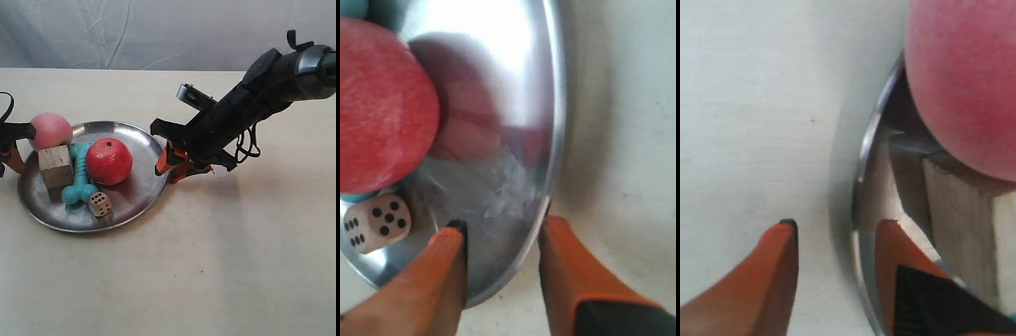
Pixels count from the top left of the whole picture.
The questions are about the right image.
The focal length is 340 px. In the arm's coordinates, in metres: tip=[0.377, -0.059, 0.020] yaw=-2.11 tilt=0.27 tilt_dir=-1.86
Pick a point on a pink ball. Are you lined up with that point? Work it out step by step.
Pink ball: pixel (991, 78)
Where the gripper would land: (819, 203)
Offset right in the image ≈ 0.031 m
Offset up in the image ≈ 0.058 m
Image right, in the arm's axes = (cos(yaw), sin(yaw)) = (cos(-2.11), sin(-2.11)) = (-0.513, -0.858)
Image up, in the arm's axes = (-sin(yaw), cos(yaw)) = (0.858, -0.513)
Move = offset right · image right + offset up · image up = 0.031 · (-0.513, -0.858) + 0.058 · (0.858, -0.513) = (0.034, -0.056) m
Target = tip + move = (0.377, -0.059) + (0.034, -0.056) = (0.411, -0.115) m
Length of the move = √(0.034² + (-0.056)²) = 0.066 m
Lined up (within 0.02 m)? 0.066 ≥ 0.02, so no
